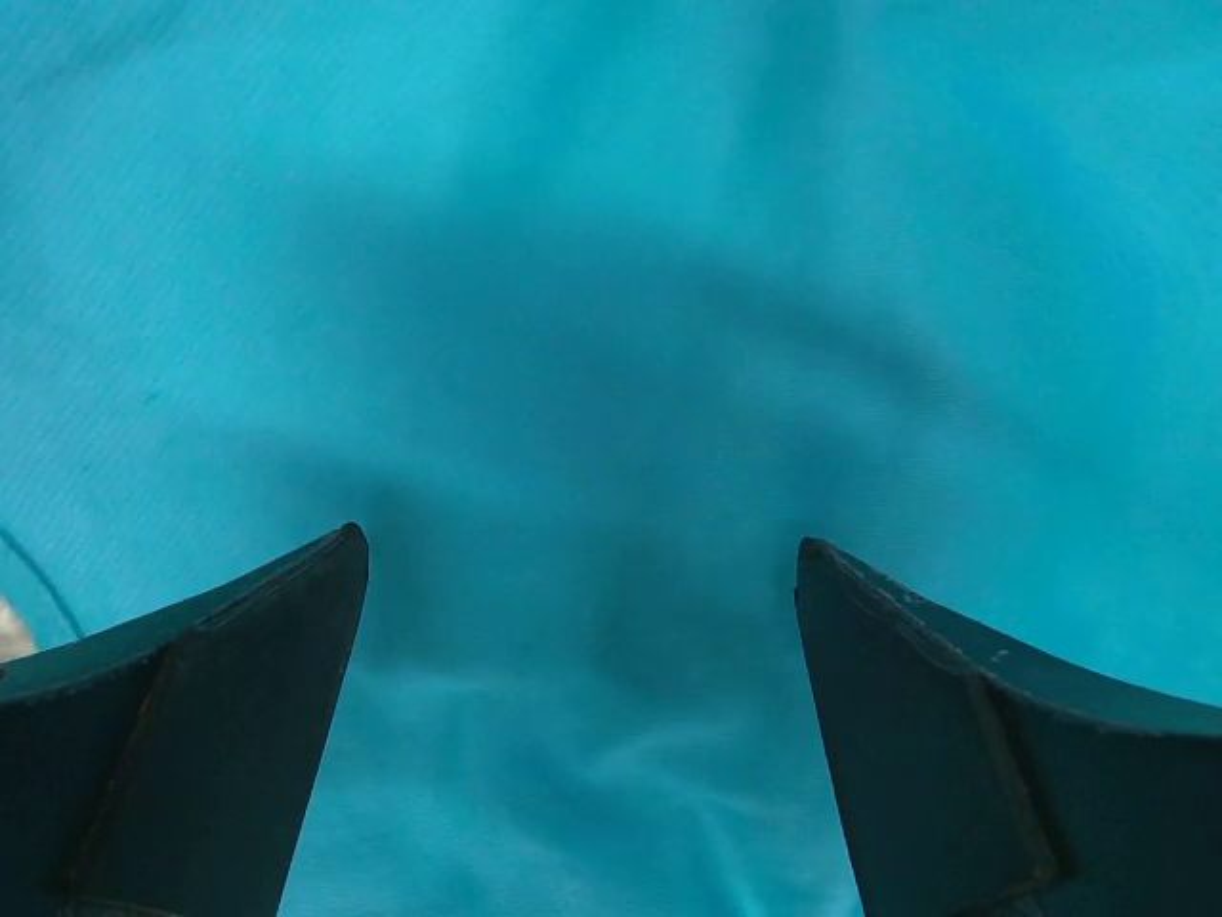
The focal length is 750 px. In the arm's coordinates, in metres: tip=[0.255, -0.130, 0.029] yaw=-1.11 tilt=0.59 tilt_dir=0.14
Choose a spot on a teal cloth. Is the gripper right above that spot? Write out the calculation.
Teal cloth: at (600, 300)
Going straight down, the gripper lands at: (565, 517)
Offset right in the image ≈ 0.007 m
Offset up in the image ≈ 0.048 m
Image right, in the arm's axes = (cos(yaw), sin(yaw)) = (cos(-1.11), sin(-1.11)) = (0.445, -0.896)
Image up, in the arm's axes = (-sin(yaw), cos(yaw)) = (0.896, 0.445)
Move = offset right × image right + offset up × image up = 0.007 × (0.445, -0.896) + 0.048 × (0.896, 0.445) = (0.046, 0.015) m
Target = tip + move = (0.255, -0.130) + (0.046, 0.015) = (0.301, -0.115) m
Length of the move = √(0.046² + 0.015²) = 0.048 m
Lined up (within 0.02 m)? 0.048 ≥ 0.02, so no
